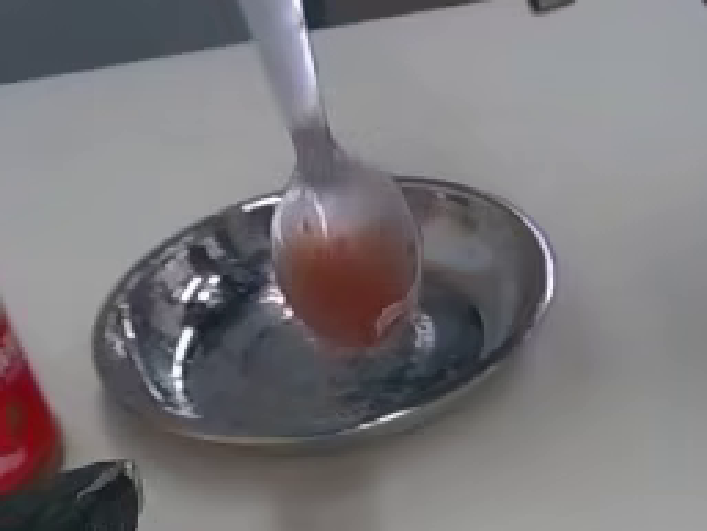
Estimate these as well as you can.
Prompt: What is the distance between the camera and the spoon at pixel <328, 199> (centimetres)?
Response: about 24.6 cm

Prompt: What is the distance between the camera and the steel dish at pixel <480, 320> (centimetres)?
Response: about 33.2 cm

Prompt: What is the distance between the camera and pixel <116, 342> (centimetres)?
Response: about 33.3 cm

Prompt: What is the distance between the camera and pixel <650, 326> (centimetres)?
Response: about 32.5 cm

Prompt: What is the distance between the camera and pixel <268, 39> (centimetres)?
Response: about 22.5 cm

Prompt: What is the distance between the camera and pixel <114, 521> (centimetres)?
Response: about 9.7 cm

Prompt: depth of pixel <518, 315>
(Unit: centimetres)
Response: about 31.4 cm

